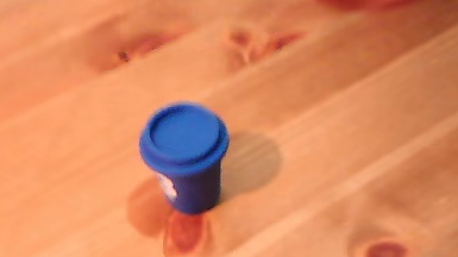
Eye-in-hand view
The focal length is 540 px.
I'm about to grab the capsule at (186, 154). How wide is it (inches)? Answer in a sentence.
The true width of the capsule at (186, 154) is 1.3 in.
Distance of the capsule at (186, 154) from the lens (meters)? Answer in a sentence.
The z-distance from the camera to the capsule at (186, 154) is 0.213 m.
